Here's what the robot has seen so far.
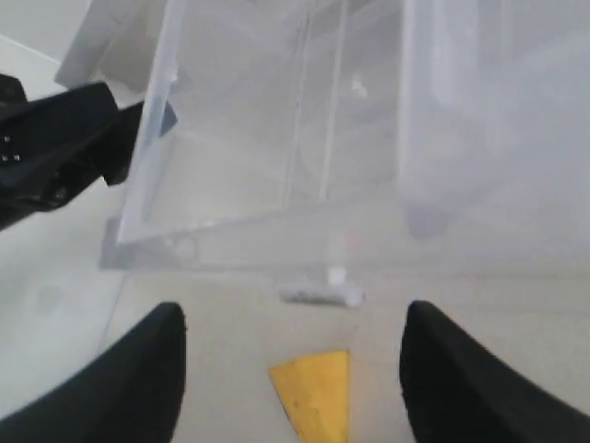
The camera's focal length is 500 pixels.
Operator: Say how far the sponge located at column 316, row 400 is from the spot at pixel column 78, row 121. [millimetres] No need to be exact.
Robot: 217mm
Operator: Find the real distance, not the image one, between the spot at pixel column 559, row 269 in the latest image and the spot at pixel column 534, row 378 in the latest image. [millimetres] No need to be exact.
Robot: 54mm
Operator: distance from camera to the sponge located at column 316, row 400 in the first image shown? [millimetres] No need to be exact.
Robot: 321mm
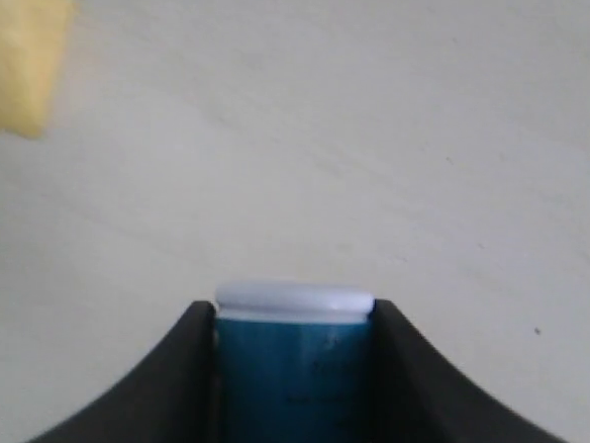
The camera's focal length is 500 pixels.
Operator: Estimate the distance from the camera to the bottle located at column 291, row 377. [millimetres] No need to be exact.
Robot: 93mm
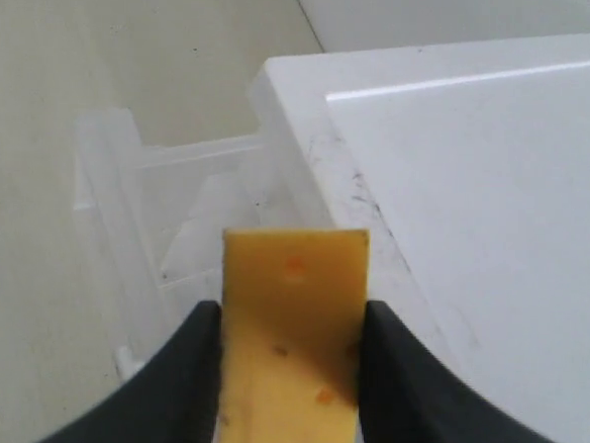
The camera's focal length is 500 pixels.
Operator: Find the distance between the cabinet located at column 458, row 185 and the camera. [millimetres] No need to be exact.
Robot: 200mm
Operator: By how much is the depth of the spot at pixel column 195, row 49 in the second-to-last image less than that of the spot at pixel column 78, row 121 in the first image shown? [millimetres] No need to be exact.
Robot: 35mm
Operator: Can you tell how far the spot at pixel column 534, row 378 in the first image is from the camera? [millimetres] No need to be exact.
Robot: 239mm
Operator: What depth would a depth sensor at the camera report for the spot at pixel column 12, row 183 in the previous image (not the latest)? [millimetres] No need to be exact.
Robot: 217mm
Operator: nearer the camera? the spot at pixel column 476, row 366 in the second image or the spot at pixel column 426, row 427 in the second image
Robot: the spot at pixel column 426, row 427 in the second image
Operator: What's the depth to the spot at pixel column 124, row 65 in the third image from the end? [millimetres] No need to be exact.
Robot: 302mm
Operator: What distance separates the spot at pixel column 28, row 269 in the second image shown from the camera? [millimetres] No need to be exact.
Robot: 209mm
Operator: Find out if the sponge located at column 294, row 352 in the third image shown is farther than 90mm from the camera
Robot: yes
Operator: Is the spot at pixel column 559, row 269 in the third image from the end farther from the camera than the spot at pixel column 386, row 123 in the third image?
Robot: yes
